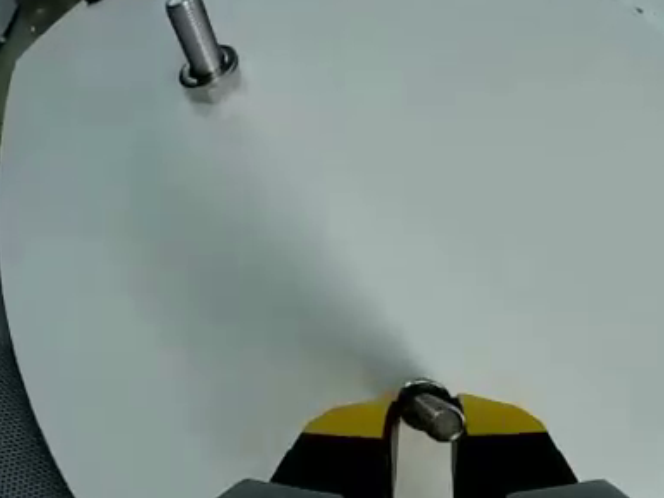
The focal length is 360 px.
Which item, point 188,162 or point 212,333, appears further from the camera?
point 188,162

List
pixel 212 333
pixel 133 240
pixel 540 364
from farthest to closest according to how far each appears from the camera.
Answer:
pixel 133 240
pixel 212 333
pixel 540 364

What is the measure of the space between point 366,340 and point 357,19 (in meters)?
0.195

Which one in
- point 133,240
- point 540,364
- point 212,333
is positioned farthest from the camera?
point 133,240

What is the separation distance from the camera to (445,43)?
0.622 ft

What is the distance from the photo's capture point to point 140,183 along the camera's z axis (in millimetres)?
178

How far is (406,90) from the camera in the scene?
17.8 cm

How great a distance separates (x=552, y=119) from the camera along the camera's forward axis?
16.3 centimetres

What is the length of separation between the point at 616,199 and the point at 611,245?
2.9 cm

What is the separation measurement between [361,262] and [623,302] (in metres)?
0.123

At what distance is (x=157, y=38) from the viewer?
0.227 meters

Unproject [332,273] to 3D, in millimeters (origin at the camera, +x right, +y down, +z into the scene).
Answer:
(0, 10, 149)

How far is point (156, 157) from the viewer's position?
0.182 metres

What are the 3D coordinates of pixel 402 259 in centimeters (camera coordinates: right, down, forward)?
(2.9, 0.4, 14.7)

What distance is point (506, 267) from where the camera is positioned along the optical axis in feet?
0.461

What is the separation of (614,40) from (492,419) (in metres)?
0.292

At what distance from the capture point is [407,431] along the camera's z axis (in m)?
0.124

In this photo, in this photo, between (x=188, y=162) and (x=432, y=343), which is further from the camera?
(x=188, y=162)

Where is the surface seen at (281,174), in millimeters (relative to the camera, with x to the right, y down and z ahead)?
(-24, -34, 167)

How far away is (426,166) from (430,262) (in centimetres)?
4.7

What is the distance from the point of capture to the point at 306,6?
0.216 meters

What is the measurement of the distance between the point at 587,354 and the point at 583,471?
0.177ft

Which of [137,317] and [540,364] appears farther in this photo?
[137,317]
